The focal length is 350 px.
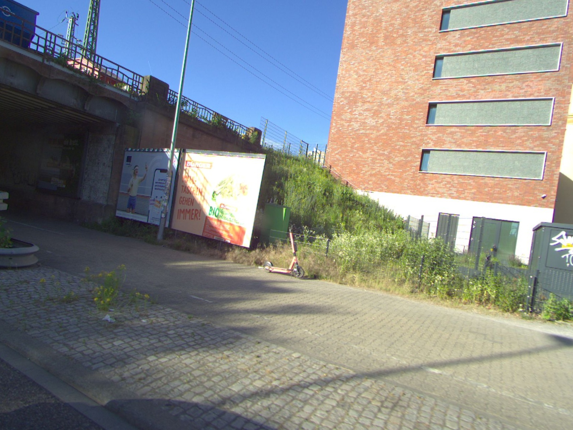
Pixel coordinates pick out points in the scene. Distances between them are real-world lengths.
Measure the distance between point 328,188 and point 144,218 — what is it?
8.97m

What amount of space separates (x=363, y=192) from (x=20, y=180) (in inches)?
805

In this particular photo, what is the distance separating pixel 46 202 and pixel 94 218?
410cm

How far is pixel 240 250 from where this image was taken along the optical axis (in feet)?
35.2

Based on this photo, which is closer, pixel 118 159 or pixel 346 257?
pixel 346 257

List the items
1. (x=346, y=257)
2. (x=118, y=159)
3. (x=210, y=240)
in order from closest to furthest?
(x=346, y=257) → (x=210, y=240) → (x=118, y=159)

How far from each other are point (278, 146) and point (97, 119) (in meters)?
11.8

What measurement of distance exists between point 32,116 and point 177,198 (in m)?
9.52

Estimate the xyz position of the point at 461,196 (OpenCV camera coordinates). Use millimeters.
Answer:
(10976, -1138, 21742)

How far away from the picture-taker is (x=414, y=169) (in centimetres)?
2339

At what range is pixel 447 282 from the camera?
7.51 m

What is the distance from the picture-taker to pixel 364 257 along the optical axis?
31.7 ft

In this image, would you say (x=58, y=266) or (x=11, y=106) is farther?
(x=11, y=106)

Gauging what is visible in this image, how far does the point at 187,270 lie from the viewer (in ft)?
26.5

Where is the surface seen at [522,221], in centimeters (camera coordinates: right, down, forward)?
(1367, 39, 1989)

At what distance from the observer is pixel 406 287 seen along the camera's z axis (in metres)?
8.00

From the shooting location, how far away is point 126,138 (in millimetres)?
14837

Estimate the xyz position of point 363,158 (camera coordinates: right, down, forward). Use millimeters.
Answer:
(5568, -3881, 25382)

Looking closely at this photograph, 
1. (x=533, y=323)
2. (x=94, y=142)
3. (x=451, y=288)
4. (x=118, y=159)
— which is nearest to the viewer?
(x=533, y=323)

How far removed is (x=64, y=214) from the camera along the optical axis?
54.0 feet

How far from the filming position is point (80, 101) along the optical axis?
45.6 ft

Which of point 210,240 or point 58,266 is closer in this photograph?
point 58,266

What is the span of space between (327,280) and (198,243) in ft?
16.7
